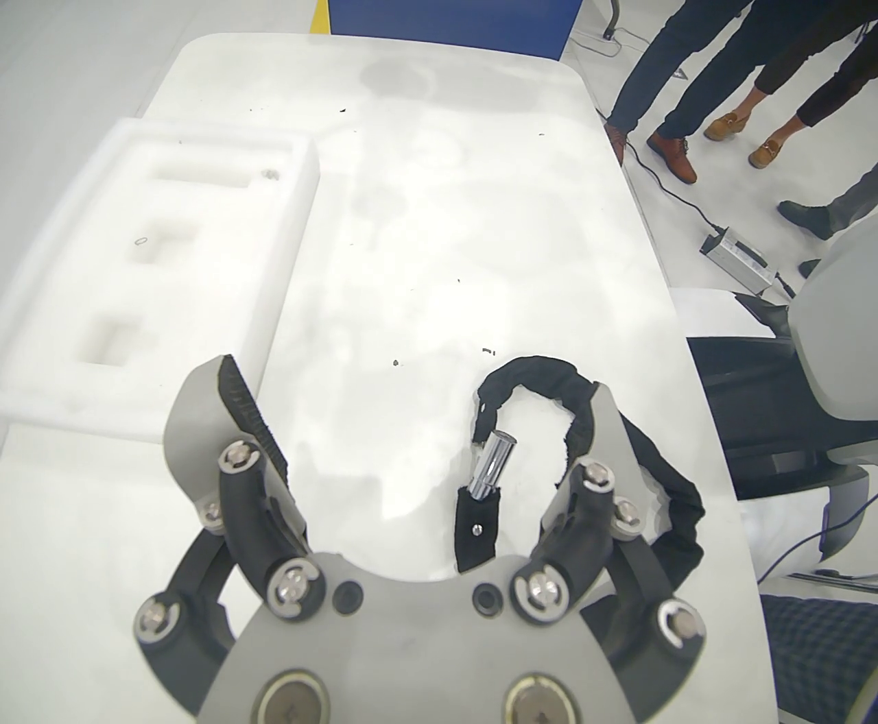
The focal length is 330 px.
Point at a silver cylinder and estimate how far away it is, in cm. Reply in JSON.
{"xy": [498, 445], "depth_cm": 21.7}
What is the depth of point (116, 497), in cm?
21.9
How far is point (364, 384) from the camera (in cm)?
27.1
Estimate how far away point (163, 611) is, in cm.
6.3
